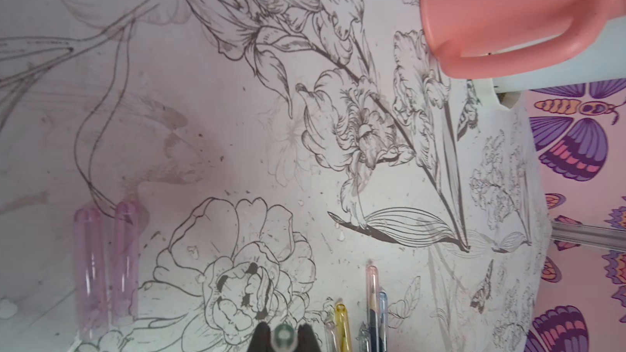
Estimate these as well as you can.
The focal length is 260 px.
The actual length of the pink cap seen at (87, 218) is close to 0.05 meters.
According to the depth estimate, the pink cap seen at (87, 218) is 0.10 meters from the camera.
